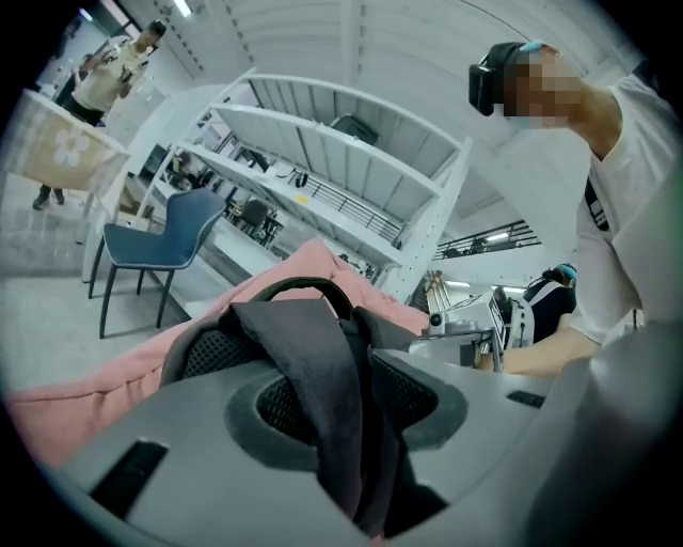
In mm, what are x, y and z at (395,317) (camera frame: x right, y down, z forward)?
(152, 140, 451)

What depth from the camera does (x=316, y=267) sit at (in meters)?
0.43

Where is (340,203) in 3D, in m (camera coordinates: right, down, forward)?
(-0.122, -2.986, 6.873)

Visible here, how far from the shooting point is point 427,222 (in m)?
0.73

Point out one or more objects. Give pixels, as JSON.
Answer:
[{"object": "carry handle", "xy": [304, 282]}, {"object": "dark shoulder strap", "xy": [320, 395]}, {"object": "blue chair", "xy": [176, 230]}]

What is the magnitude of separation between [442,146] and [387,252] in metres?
0.88

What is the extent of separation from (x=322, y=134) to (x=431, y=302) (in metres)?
5.29

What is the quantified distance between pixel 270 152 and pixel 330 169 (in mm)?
718

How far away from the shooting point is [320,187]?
22.048 ft

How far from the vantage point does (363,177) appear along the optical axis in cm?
101.1

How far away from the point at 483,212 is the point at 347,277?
7.09m

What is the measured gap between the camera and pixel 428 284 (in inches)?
214.44

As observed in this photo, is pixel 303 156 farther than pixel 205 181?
No

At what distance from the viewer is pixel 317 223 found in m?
1.09

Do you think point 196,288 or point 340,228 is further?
point 196,288

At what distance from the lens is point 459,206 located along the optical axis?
5.64m

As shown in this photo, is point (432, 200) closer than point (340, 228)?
No

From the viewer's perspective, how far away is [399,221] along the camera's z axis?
1283mm
